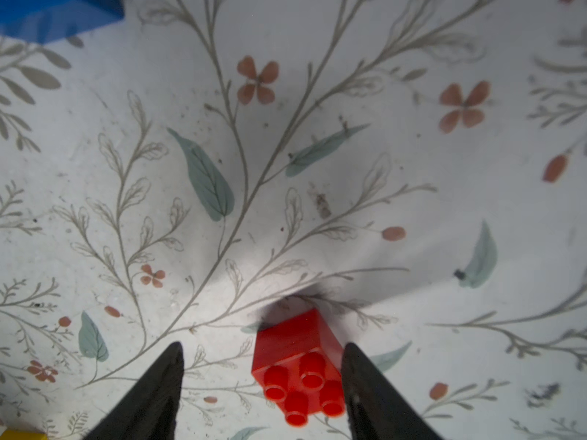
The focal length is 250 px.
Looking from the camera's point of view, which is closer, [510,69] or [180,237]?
[510,69]

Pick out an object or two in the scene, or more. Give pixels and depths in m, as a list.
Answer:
- glossy four-studded red brick (299,365): 0.096 m

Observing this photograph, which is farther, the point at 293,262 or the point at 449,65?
the point at 293,262

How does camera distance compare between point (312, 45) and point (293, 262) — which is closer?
point (312, 45)

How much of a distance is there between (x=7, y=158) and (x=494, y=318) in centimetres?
20.5

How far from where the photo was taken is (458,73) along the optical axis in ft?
0.253

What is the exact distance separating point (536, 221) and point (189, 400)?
0.586 feet

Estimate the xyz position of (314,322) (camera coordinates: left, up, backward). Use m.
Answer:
(-0.008, -0.040, -0.105)

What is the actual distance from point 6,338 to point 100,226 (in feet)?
0.348

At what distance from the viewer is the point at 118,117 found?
0.261 feet

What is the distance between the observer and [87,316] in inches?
4.53

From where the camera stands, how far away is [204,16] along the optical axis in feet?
0.228

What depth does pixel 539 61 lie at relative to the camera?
76 millimetres

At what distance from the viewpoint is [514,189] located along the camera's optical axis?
9.1 cm

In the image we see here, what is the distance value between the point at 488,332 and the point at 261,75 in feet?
0.428

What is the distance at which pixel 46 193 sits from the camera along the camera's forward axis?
0.090 metres

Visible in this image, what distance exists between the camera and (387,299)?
0.108 meters

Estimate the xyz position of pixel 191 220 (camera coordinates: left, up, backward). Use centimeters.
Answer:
(4.1, 0.0, -9.5)
